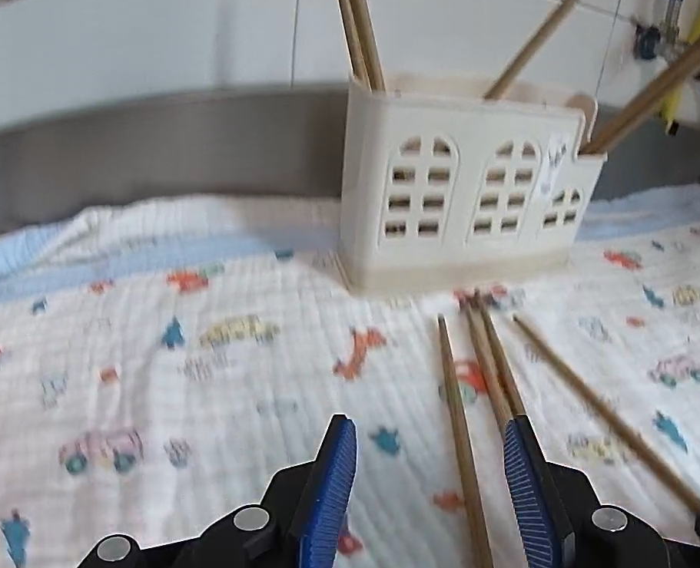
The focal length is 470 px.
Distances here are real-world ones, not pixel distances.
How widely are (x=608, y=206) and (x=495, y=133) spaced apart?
308mm

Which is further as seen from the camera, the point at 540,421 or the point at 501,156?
the point at 501,156

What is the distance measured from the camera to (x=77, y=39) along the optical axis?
29.6 centimetres

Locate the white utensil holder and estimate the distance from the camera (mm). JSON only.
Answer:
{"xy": [471, 196], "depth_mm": 293}

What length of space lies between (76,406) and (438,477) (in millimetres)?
205

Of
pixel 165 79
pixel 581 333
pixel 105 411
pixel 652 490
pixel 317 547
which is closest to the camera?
pixel 317 547

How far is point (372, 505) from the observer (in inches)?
7.97

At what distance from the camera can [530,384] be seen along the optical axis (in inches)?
10.43

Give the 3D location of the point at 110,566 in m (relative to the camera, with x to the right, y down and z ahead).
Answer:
(-0.043, 0.046, 0.062)

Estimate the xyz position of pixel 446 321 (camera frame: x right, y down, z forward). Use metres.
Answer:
(0.064, 0.025, 0.310)

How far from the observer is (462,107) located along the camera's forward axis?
0.823 ft

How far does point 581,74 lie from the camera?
427mm

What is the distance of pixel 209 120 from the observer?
0.349m

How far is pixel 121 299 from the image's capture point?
31.1 cm

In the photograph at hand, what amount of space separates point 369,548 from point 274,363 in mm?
122

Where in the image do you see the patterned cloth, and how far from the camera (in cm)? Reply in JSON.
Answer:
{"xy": [117, 396], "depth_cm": 24.4}

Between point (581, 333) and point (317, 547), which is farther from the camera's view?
point (581, 333)

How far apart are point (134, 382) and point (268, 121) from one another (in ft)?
0.729

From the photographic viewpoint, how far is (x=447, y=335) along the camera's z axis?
29.8 cm
